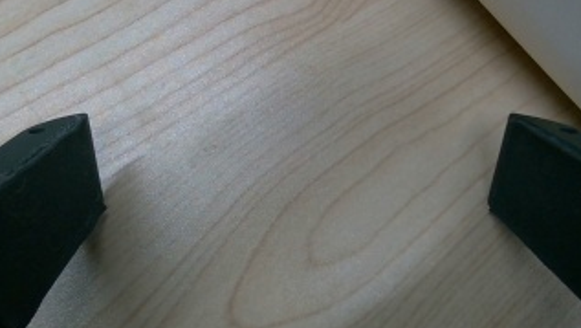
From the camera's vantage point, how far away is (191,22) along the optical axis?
0.11 meters

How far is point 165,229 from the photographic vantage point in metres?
0.09

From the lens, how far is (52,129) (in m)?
0.07

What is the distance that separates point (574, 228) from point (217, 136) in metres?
0.08

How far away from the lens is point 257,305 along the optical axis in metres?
0.09

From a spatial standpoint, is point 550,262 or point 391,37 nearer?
point 550,262

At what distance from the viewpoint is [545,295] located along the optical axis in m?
0.10

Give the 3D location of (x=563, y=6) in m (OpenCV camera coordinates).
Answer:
(0.065, -0.038, 0.096)

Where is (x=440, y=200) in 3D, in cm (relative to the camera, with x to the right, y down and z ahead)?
(3.7, 0.9, 10.1)

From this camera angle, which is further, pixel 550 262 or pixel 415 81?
pixel 415 81

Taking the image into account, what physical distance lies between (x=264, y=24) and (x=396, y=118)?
0.05 m

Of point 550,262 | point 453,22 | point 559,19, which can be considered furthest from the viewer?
point 453,22

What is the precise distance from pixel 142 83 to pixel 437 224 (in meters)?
0.09

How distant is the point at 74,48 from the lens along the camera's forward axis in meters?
0.11

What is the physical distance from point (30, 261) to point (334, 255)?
62 millimetres

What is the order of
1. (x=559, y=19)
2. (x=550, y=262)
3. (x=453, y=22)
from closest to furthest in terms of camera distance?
1. (x=550, y=262)
2. (x=559, y=19)
3. (x=453, y=22)

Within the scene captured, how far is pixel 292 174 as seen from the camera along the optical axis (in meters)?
0.10

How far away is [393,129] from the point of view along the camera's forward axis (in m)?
0.11

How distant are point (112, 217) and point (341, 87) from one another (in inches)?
2.69

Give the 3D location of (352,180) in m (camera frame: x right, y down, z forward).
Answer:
(0.016, 0.004, 0.101)

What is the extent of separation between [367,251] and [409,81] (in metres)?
0.05

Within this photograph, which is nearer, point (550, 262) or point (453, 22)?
point (550, 262)

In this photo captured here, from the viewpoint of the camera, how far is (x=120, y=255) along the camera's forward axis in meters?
0.09
